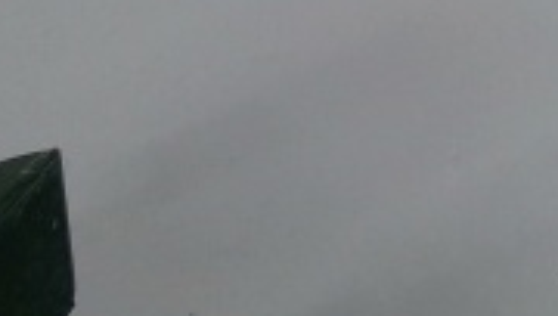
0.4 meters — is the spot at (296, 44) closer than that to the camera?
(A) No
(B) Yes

(B)

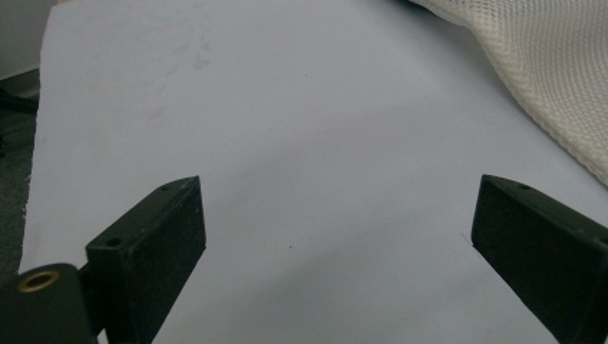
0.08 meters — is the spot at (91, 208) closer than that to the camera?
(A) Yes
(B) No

(B)

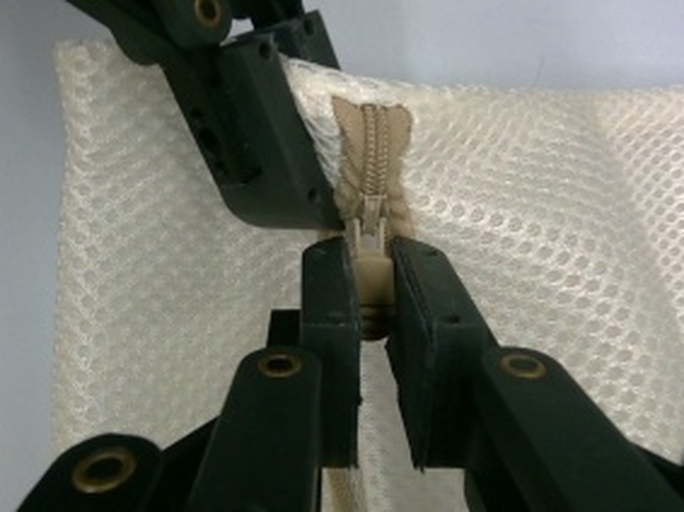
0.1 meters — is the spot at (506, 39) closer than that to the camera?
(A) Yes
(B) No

(B)

